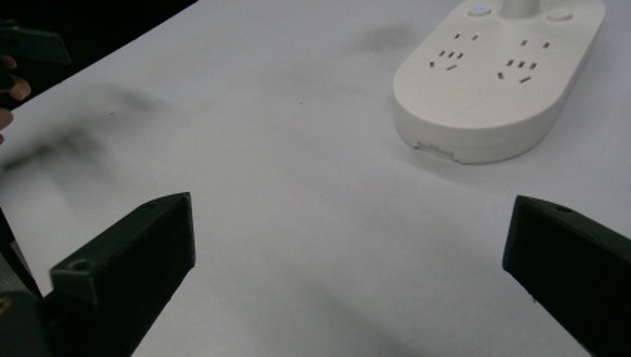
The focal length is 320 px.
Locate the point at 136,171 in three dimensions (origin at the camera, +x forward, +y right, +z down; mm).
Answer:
(279, -155, -7)

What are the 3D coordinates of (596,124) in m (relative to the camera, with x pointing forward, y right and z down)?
(0.187, 0.164, -0.032)

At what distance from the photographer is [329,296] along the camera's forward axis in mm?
164

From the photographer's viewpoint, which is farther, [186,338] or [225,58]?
[225,58]

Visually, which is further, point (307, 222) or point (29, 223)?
point (29, 223)

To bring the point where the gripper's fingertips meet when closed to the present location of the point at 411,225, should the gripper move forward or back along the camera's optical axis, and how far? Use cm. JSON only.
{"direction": "forward", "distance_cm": 6.5}

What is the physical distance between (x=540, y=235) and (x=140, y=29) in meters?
0.74

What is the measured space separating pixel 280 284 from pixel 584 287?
0.14 meters

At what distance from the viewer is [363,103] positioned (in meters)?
0.26

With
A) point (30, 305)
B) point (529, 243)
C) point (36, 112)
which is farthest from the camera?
point (36, 112)

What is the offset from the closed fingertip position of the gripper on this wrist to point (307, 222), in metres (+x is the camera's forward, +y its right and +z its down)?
(0.085, -0.013, 0.018)

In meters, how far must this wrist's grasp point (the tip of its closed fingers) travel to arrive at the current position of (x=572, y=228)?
0.06

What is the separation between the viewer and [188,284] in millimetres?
191

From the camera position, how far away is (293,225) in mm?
199

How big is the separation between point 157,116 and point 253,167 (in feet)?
0.51

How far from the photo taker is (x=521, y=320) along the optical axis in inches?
5.33

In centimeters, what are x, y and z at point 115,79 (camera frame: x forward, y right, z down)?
(42.5, -26.4, -13.3)

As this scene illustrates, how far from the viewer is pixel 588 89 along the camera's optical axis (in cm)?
20.4

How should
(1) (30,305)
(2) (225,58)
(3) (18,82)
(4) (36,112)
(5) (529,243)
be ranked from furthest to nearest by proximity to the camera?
1. (4) (36,112)
2. (2) (225,58)
3. (3) (18,82)
4. (5) (529,243)
5. (1) (30,305)

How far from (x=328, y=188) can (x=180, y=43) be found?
36.2 cm

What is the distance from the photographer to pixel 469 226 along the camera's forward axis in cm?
16.8

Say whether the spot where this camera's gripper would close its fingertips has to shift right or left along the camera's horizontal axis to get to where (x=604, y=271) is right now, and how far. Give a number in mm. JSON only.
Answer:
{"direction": "right", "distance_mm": 49}

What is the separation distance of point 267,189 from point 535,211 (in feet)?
0.55

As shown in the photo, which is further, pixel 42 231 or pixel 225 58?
pixel 225 58

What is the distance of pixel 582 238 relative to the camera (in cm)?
6.8

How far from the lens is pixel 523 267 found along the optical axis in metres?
0.09

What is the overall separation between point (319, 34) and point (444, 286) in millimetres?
292
